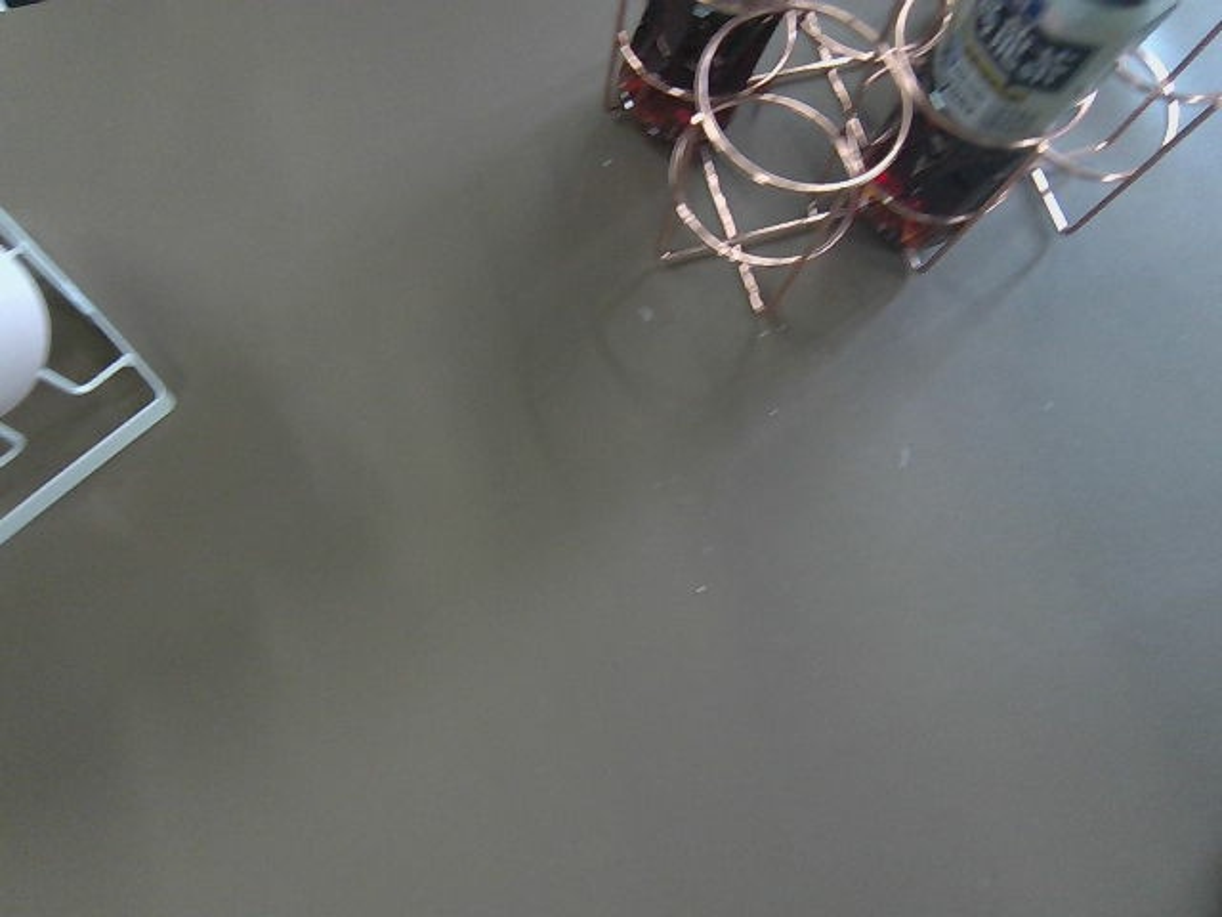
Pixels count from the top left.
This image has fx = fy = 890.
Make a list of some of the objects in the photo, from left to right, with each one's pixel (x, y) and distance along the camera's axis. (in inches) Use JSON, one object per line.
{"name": "white wire rack", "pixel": [25, 499], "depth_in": 15.1}
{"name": "dark red bottle", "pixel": [671, 37], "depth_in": 16.6}
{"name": "dark red bottle", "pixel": [1003, 73], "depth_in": 14.1}

